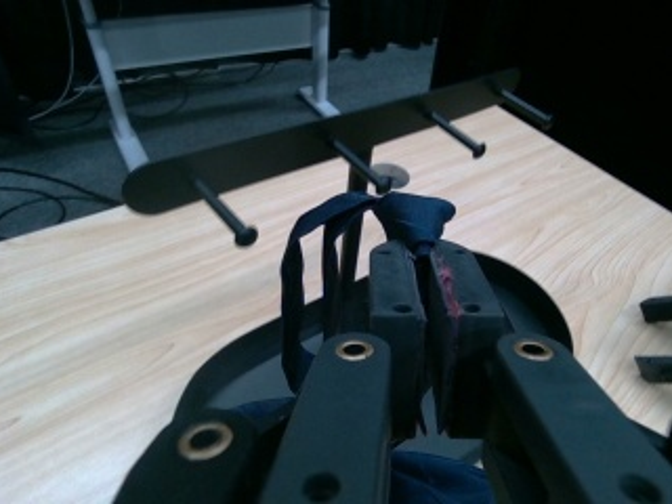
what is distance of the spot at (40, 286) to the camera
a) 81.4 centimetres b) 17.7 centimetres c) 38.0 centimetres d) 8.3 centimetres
c)
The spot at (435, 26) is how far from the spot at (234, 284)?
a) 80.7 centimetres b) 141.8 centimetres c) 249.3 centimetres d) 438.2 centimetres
c)
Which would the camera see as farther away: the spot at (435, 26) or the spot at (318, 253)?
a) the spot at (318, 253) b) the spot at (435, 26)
b)
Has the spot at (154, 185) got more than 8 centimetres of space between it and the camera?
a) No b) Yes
b)
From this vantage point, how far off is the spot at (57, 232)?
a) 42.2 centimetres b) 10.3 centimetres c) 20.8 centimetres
a)
